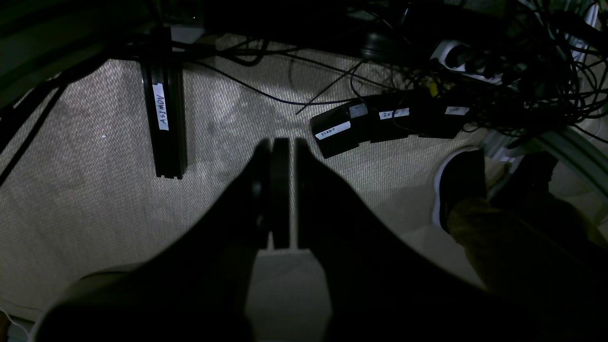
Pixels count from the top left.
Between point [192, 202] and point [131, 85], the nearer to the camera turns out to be point [131, 85].
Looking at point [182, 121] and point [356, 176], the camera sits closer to point [182, 121].
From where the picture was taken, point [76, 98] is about 50.5 centimeters away.
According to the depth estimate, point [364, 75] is 56.5 centimeters from the camera.
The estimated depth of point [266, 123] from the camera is 59.3 centimeters.
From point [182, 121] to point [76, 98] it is 19.8 centimeters.
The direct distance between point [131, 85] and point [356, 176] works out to 54.4 centimeters.
